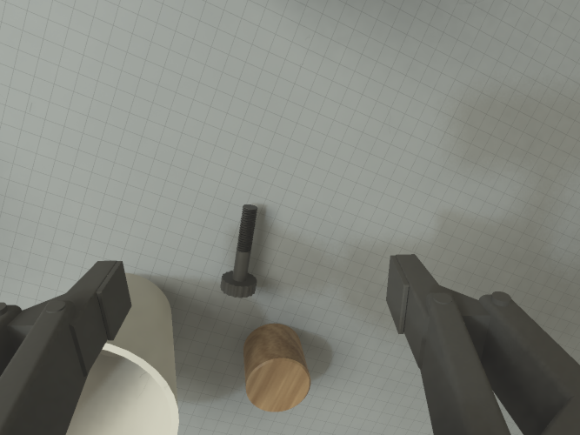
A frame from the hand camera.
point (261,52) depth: 20.5 centimeters.
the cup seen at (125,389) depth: 22.3 centimeters.
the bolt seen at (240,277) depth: 22.7 centimeters.
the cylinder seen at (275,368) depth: 22.3 centimeters.
